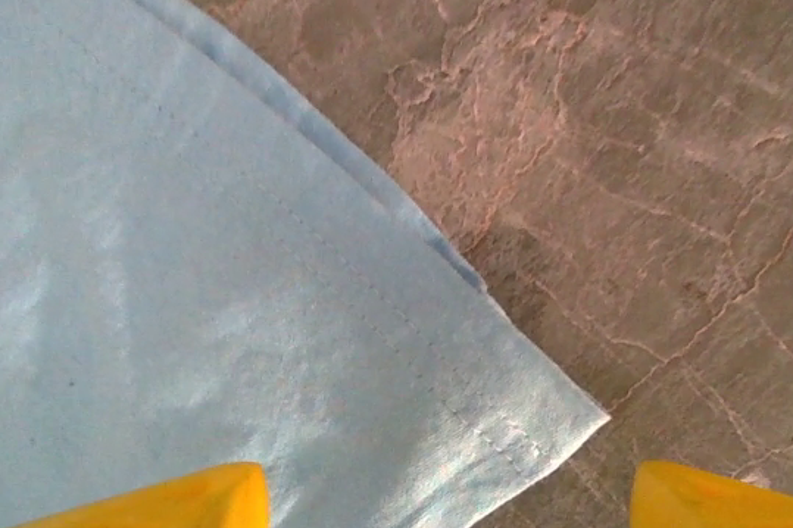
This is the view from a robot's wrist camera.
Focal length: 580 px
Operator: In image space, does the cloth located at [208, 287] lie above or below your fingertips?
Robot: above
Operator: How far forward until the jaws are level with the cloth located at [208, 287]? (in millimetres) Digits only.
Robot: 51
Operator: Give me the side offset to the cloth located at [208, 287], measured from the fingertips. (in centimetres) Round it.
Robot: left 6
